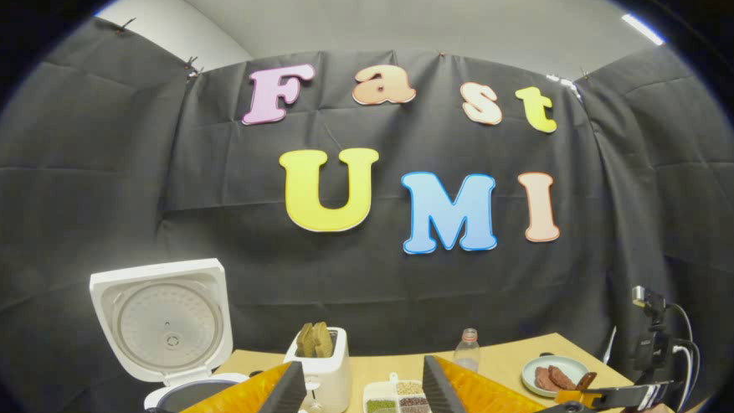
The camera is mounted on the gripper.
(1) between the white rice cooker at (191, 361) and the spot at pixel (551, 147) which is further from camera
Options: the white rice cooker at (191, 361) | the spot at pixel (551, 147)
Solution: the spot at pixel (551, 147)
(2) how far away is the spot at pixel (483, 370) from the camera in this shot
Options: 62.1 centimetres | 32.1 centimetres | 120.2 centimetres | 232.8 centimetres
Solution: 62.1 centimetres
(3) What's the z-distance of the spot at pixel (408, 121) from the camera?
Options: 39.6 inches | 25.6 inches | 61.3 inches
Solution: 39.6 inches
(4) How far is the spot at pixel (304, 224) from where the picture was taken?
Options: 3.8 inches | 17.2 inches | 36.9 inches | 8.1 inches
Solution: 36.9 inches
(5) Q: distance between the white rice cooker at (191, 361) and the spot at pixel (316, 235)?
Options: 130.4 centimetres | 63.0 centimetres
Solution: 63.0 centimetres
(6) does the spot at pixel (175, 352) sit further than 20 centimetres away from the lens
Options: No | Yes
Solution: Yes
